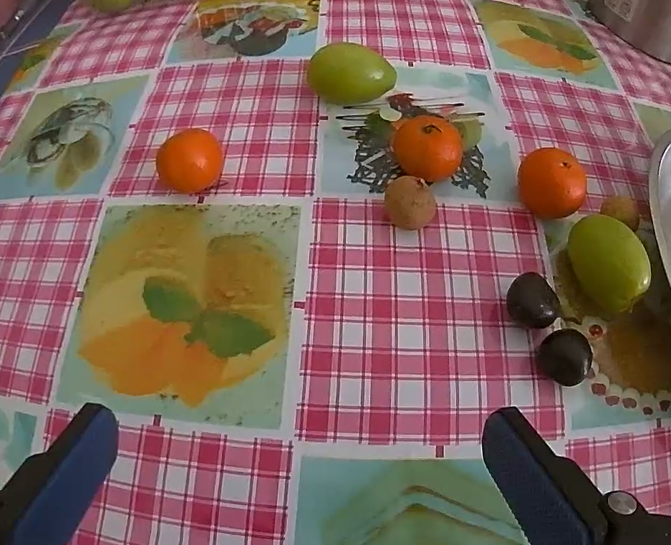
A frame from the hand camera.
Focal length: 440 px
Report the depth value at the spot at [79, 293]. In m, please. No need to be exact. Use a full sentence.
The estimated depth of the spot at [79, 293] from the camera is 0.20 m.

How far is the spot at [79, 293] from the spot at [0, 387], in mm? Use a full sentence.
From the spot at [79, 293] to the spot at [0, 387] it is 70 mm.

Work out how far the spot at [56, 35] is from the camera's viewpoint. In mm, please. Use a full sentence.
Looking through the camera, the spot at [56, 35] is about 334 mm away.

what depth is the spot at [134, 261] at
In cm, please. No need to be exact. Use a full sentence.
The estimated depth of the spot at [134, 261] from the camera is 21 cm.

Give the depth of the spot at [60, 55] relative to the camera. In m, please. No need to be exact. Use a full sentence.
The range from the camera to the spot at [60, 55] is 0.31 m.

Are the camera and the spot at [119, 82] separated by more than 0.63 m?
No

